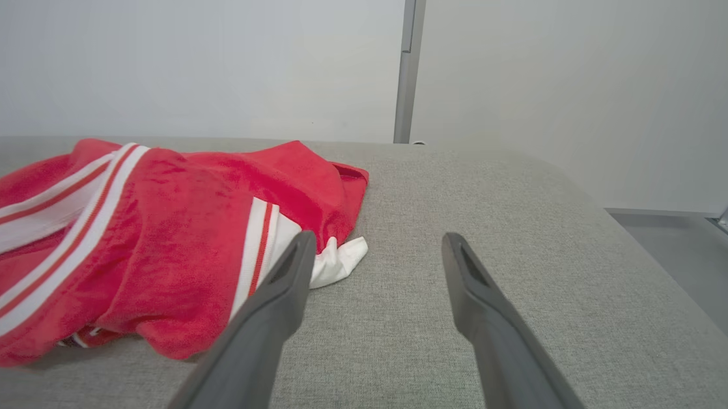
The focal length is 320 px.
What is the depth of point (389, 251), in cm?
25.2
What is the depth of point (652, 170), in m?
0.748
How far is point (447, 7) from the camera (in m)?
0.539
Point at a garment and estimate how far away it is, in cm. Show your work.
Position in the image: (174, 225)
Edges: (163, 148), (163, 354)
Apparent size = 354 - 148 = 206 px
Physical size ~ 10.7 cm
Distance = focal length * physical size / apparent size = 320 * 10.7 / 206 = 16.6 cm
